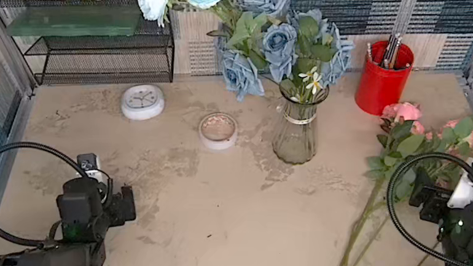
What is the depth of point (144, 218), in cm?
97.6
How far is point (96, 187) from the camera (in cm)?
76.1
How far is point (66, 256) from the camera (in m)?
0.620
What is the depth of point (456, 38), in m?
1.189
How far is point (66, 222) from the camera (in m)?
0.737
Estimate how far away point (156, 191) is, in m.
1.021
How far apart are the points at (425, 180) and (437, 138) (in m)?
0.217
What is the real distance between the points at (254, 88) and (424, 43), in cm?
62.6
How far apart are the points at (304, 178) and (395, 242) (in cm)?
22.7
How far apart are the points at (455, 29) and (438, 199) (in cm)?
55.3
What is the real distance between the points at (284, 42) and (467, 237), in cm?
42.2
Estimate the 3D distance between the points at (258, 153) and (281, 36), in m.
0.345
